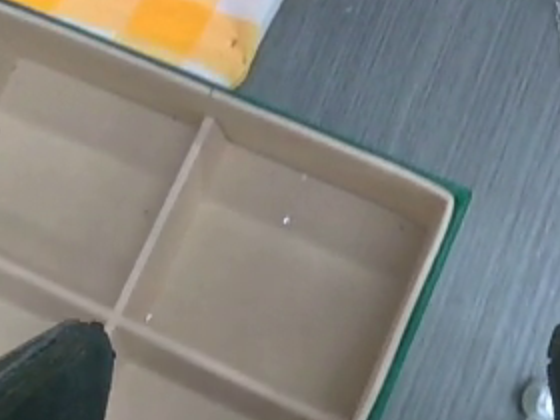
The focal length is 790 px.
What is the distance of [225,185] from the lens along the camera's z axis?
0.913 feet

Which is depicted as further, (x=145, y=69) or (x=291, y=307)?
(x=291, y=307)

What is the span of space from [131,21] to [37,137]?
0.175 feet

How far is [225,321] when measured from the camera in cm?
27.1

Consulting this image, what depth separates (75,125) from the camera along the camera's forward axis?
0.287 m

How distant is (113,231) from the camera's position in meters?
0.279

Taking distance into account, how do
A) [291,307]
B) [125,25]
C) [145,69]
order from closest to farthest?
1. [145,69]
2. [291,307]
3. [125,25]

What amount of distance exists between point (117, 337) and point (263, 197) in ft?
0.223

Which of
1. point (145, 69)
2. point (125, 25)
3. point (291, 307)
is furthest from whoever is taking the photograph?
point (125, 25)

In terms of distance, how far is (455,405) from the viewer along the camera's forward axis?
0.265 m

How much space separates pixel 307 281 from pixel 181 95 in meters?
0.077

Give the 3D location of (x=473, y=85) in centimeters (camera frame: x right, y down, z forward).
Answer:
(7.0, -4.5, 28.3)

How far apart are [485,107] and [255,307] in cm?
10.9

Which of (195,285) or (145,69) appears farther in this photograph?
(195,285)

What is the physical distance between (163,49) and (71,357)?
177 mm

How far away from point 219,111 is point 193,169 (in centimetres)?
2.7

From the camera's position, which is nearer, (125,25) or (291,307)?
(291,307)

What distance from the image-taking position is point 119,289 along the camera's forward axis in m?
0.275

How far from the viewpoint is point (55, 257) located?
11.00 inches

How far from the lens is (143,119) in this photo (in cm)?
28.4

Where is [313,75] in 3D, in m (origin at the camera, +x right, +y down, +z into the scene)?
(0.012, -0.049, 0.288)

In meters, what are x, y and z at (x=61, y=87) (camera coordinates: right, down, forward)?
(-0.078, -0.044, 0.289)

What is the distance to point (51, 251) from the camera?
28.0cm
